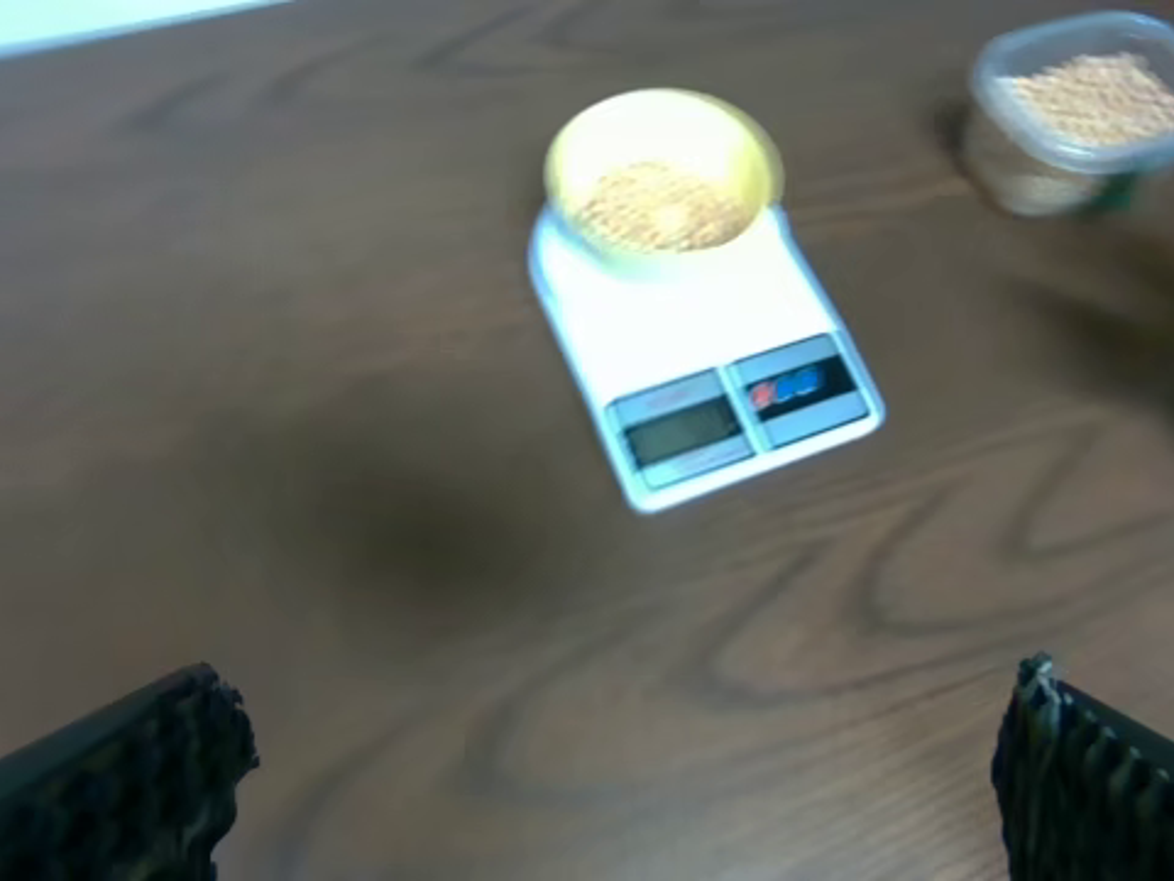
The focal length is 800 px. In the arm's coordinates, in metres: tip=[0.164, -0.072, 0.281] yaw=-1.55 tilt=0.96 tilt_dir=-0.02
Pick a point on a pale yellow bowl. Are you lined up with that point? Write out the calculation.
Pale yellow bowl: at (678, 126)
Going straight down, the gripper lands at: (576, 831)
Gap right in the picture ≈ 0.041 m
Gap up in the picture ≈ 0.359 m
Picture right, in the arm's axes = (cos(yaw), sin(yaw)) = (cos(-1.55), sin(-1.55)) = (0.021, -1.000)
Picture up, in the arm's axes = (-sin(yaw), cos(yaw)) = (1.000, 0.021)
Move = gap right × picture right + gap up × picture up = 0.041 × (0.021, -1.000) + 0.359 × (1.000, 0.021) = (0.360, -0.033) m
Goal = tip + move = (0.164, -0.072) + (0.360, -0.033) = (0.524, -0.105) m
Length of the move = √(0.360² + (-0.033)²) = 0.362 m
Lined up (within 0.02 m)? 0.362 ≥ 0.02, so no
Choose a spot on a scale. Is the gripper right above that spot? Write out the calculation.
Scale: at (715, 368)
Going straight down, the gripper lands at: (576, 831)
Gap right in the picture ≈ 0.066 m
Gap up in the picture ≈ 0.231 m
Picture right, in the arm's axes = (cos(yaw), sin(yaw)) = (cos(-1.55), sin(-1.55)) = (0.021, -1.000)
Picture up, in the arm's axes = (-sin(yaw), cos(yaw)) = (1.000, 0.021)
Move = gap right × picture right + gap up × picture up = 0.066 × (0.021, -1.000) + 0.231 × (1.000, 0.021) = (0.232, -0.061) m
Goal = tip + move = (0.164, -0.072) + (0.232, -0.061) = (0.396, -0.133) m
Length of the move = √(0.232² + (-0.061)²) = 0.240 m
Lined up (within 0.02 m)? 0.240 ≥ 0.02, so no
